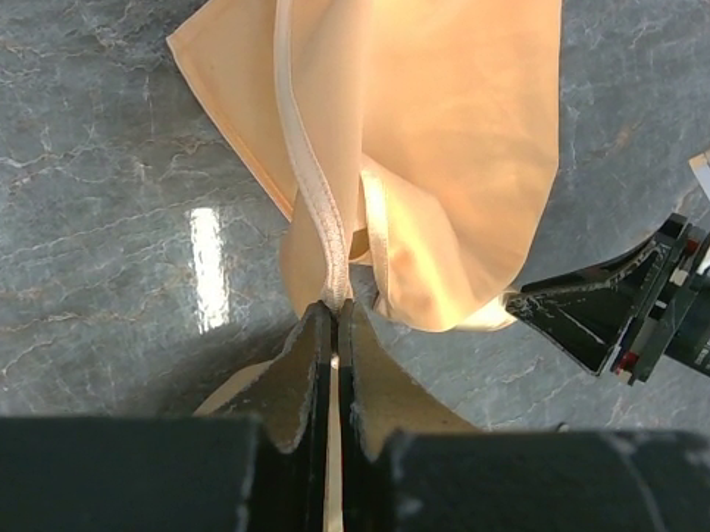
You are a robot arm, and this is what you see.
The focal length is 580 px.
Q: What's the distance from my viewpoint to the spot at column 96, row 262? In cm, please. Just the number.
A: 30.0
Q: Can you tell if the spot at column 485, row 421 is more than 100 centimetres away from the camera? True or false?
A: false
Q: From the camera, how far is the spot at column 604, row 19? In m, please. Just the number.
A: 0.445
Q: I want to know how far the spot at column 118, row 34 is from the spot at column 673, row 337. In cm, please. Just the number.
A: 35.2
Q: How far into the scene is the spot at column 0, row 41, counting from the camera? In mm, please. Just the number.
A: 257
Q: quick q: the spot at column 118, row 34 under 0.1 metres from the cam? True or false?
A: false
